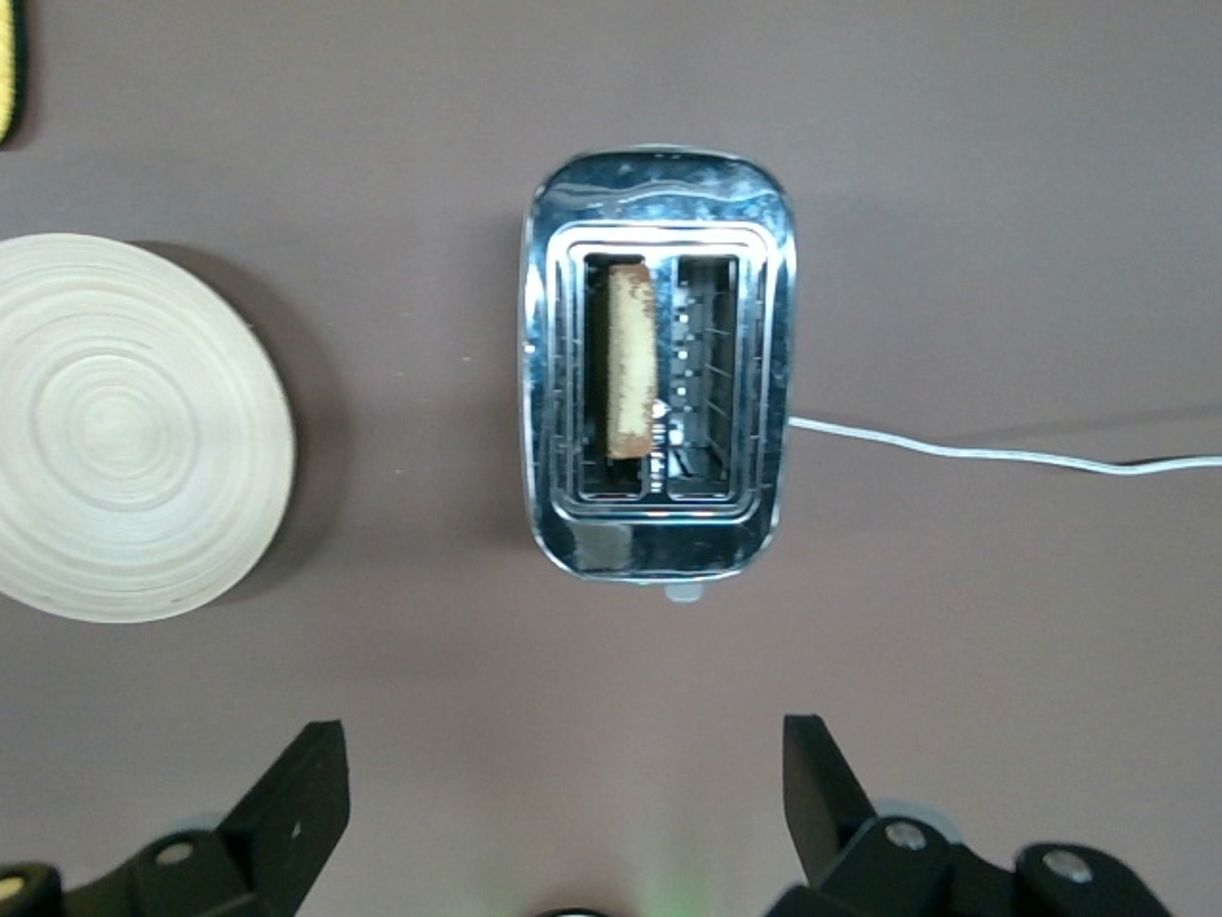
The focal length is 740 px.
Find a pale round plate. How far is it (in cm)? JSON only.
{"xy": [146, 428], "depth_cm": 58.6}
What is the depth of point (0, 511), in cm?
58.2
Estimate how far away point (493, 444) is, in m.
0.605
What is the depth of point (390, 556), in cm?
62.3
